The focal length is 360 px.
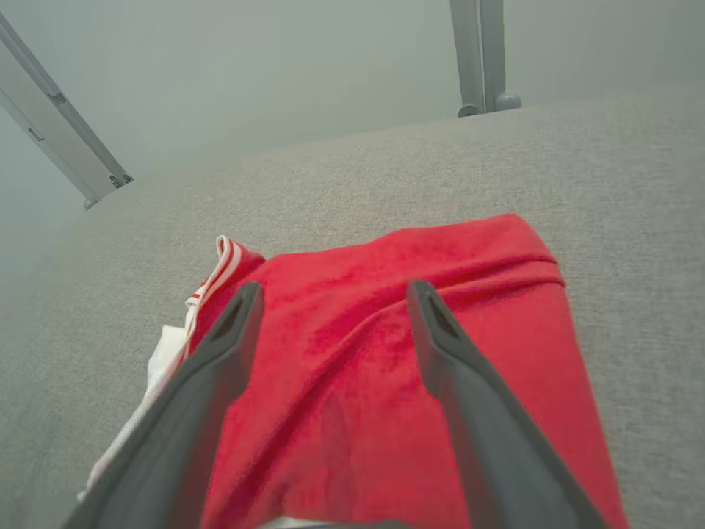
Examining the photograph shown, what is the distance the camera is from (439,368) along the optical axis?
0.082 m

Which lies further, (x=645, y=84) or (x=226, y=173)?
(x=645, y=84)

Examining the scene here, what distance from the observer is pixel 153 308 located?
0.288m

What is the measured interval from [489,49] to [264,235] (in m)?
0.528

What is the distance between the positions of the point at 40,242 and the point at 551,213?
1.107 meters

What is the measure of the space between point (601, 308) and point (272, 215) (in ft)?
0.815

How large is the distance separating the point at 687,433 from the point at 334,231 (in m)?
0.217

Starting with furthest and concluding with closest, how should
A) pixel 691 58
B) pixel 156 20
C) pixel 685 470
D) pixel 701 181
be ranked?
pixel 156 20 > pixel 691 58 > pixel 701 181 > pixel 685 470

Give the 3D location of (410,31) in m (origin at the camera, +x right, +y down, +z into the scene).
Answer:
(0.094, -0.385, 0.602)

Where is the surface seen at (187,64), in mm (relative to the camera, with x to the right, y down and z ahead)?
(-353, -429, 739)

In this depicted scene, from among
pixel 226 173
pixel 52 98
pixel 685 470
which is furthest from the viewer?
pixel 52 98

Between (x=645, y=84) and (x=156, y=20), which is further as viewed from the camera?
(x=156, y=20)

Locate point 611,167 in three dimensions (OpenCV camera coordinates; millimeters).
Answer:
(168, -63, 247)

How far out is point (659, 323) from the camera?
0.170 meters

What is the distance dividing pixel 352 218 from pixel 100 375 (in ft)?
0.749

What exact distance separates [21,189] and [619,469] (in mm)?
1167

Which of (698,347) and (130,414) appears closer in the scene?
(698,347)

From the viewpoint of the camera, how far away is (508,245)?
183mm

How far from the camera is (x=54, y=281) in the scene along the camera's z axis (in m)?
0.393

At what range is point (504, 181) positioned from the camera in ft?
0.871

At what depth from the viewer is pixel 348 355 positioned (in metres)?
0.172

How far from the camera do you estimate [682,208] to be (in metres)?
0.209

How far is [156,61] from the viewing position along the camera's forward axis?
75.1 centimetres
